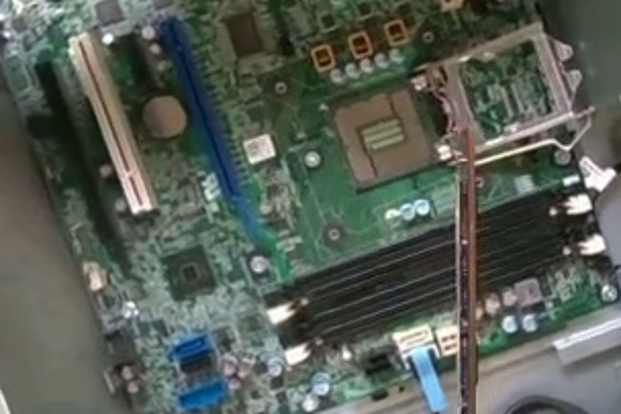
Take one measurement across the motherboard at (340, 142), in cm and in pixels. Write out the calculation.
True span ≈ 25.1 cm
Edges: (68, 235), (572, 65)
Apparent span = √((572 − 68)² + (235 − 65)²) = 532 px
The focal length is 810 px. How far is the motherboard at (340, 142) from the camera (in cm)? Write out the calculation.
Distance = focal length × true span / apparent span = 810 × 25.1 / 532 = 38.2 cm
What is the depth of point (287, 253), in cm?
39.2
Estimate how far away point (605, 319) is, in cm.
41.4
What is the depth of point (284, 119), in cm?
38.9
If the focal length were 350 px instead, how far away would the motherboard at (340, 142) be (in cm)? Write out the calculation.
Distance = focal length × true span / apparent span = 350 × 25.1 / 532 = 16.5 cm
